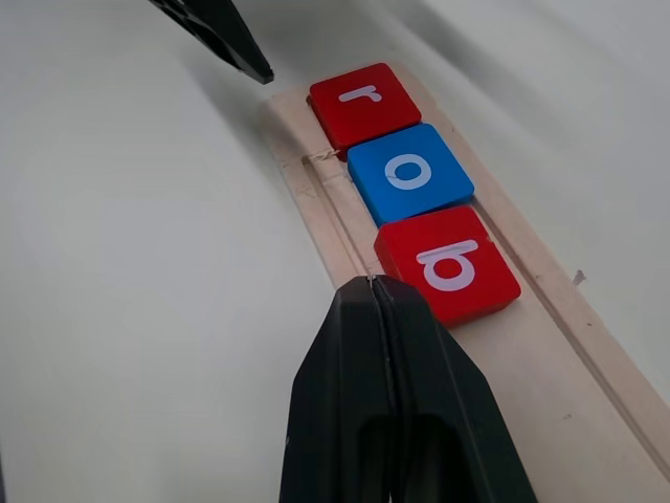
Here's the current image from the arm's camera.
Depth estimate for point column 536, row 150, please.
Answer:
13.8 cm
Along the viewing direction, how far away is point column 611, row 412?
Answer:
9.9 cm
whats closer to the camera point column 499, row 379 or point column 532, row 133
Answer:
Point column 499, row 379
Estimate depth: point column 255, row 150.
Answer:
14.2 cm
